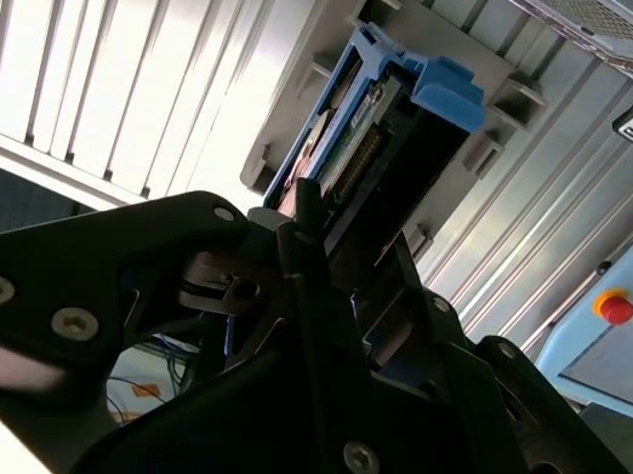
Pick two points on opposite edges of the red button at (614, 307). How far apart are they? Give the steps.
Real size ≈ 2.9 cm
Endpoints: (606, 300), (627, 320)
Apparent size = √((627 − 606)² + (320 − 300)²) = 29 px
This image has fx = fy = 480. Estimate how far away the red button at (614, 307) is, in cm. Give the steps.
Depth = focal length × real size / apparent size = 480 × 2.9 / 29 = 48.0 cm
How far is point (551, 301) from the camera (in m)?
0.55
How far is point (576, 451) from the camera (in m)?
0.10
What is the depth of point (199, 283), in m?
0.11
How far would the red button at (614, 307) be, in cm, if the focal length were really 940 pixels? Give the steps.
Depth = focal length × real size / apparent size = 940 × 2.9 / 29 = 94.0 cm
